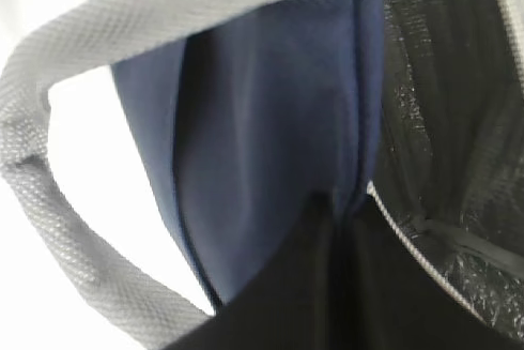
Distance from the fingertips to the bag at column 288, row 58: 2 inches.
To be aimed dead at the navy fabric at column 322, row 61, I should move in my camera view up.
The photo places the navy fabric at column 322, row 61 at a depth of 4 inches.
